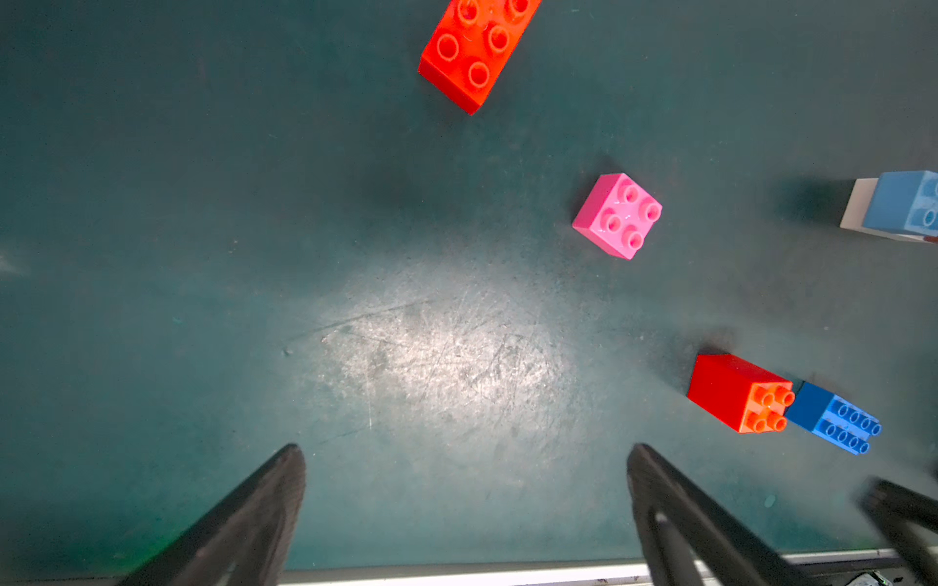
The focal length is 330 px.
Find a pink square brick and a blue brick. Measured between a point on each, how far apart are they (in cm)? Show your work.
Pink square brick: pixel (617, 216), depth ≈ 16.5 cm
Blue brick: pixel (822, 411), depth ≈ 23.3 cm
Offset in the image plane ≈ 21.3 cm
Depth offset = 23.3 - 16.5 = 6.8 cm
Total distance = sqrt(offset in the image plane^2 + depth offset^2) = sqrt(21.3^2 + 6.8^2) = 22.4 cm
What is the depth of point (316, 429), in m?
0.178
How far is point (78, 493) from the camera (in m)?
0.160
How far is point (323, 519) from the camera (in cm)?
19.0
